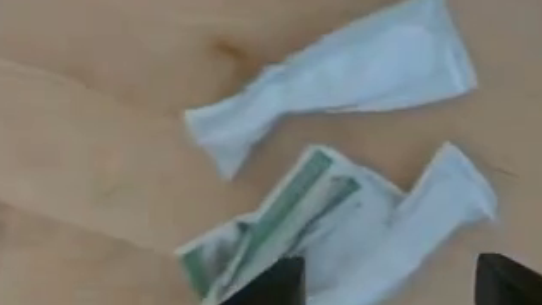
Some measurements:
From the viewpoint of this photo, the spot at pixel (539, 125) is 6.6 inches away.
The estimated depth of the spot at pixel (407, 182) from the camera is 6.9 inches.
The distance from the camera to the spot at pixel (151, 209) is 7.4 inches.
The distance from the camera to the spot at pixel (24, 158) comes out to 7.4 inches.
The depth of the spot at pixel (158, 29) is 6.9 inches.
